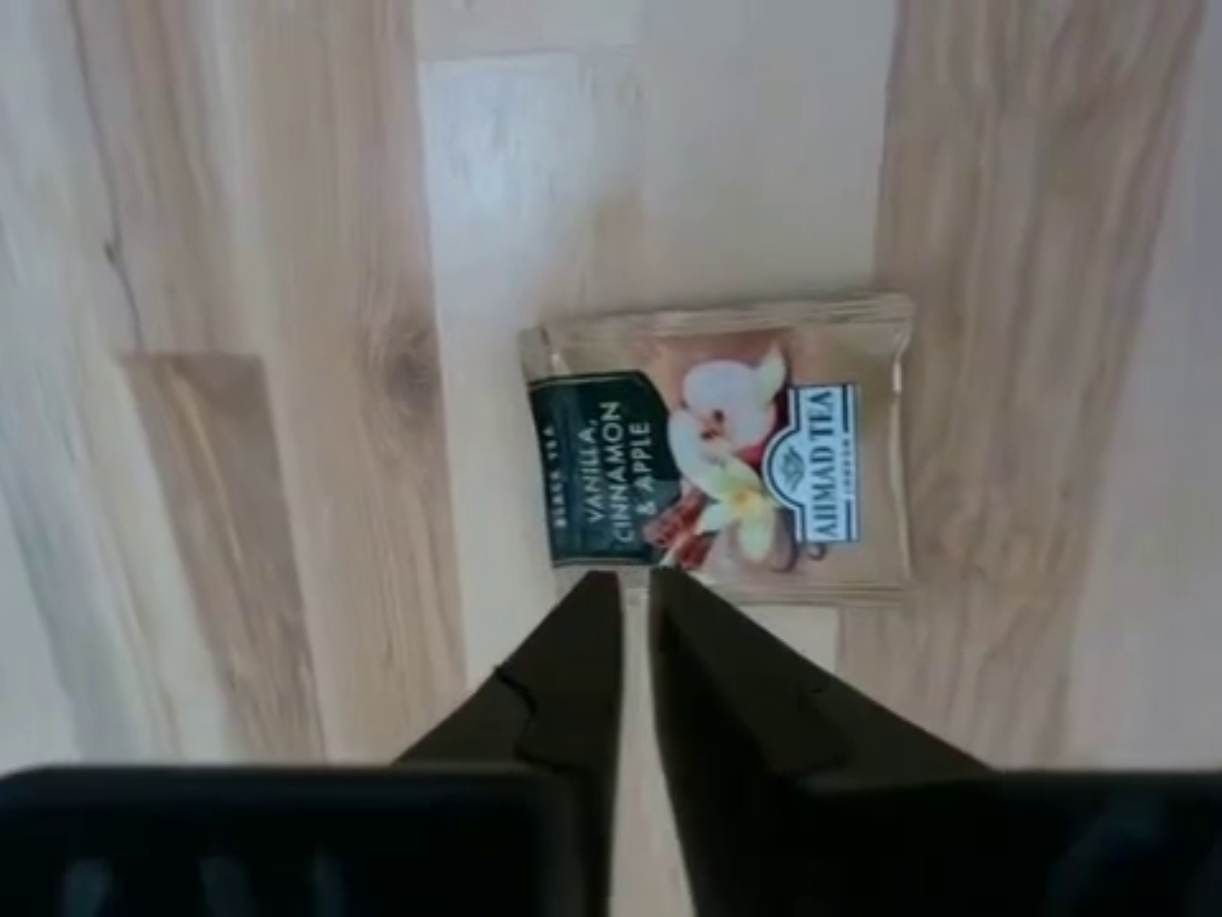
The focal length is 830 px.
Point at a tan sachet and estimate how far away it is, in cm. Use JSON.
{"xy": [719, 421], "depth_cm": 17.1}
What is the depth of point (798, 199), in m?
0.153
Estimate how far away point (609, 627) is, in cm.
8.7
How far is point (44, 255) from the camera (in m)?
0.194
